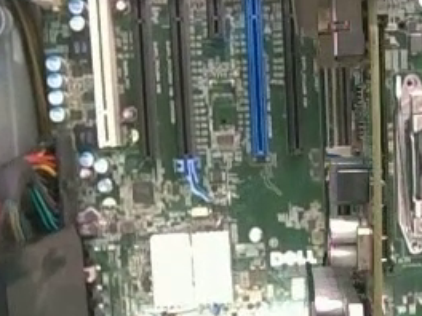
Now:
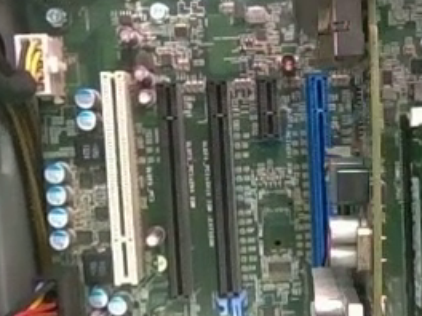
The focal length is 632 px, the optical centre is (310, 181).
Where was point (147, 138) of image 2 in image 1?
[124, 38]
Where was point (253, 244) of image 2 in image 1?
[205, 122]
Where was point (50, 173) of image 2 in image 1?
[49, 62]
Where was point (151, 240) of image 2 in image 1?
[126, 116]
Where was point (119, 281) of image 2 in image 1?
[102, 144]
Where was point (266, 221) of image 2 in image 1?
[214, 103]
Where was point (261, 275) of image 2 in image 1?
[211, 145]
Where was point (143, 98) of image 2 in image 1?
[119, 5]
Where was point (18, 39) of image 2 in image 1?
out of view
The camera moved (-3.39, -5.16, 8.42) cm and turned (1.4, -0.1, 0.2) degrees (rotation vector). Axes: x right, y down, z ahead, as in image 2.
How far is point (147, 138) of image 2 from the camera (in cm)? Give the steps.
Same point in image 1: (124, 38)
Lens distortion: small
Corrected for the turn = (124, 38) rotated by (-1.4, 0.1, -0.2) degrees = (126, 55)
Disparity in y = 55 - 138 = -83 px
Pixels from centre = 55 - 181 = -126 px
Depth = (focal length * move down - pixels from centre * move ahead) / disparity = (632 * (-5.16) - (-126) * 8.42) / (-83) = (-3261.12 - (-1060.92)) / (-83) = -2200.2 / (-83) = 26.5 cm
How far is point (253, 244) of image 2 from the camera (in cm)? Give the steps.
Same point in image 1: (205, 122)
Lens distortion: small
Corrected for the turn = (205, 122) rotated by (-1.4, 0.1, -0.2) degrees = (206, 138)
Disparity in y = 138 - 244 = -106 px
Pixels from centre = 138 - 181 = -43 px
Depth = (focal length * move down - pixels from centre * move ahead) / disparity = (632 * (-5.16) - (-43) * 8.42) / (-106) = (-3261.12 - (-362.06)) / (-106) = -2899.06 / (-106) = 27.3 cm
